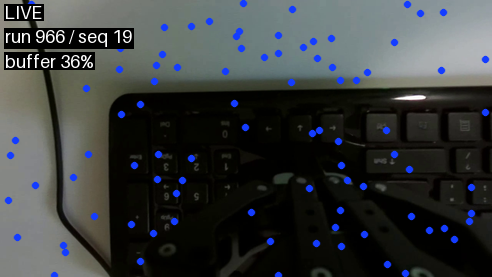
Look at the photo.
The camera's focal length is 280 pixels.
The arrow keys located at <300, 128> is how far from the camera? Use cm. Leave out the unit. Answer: 17.2
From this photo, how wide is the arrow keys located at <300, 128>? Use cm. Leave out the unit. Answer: 1.4
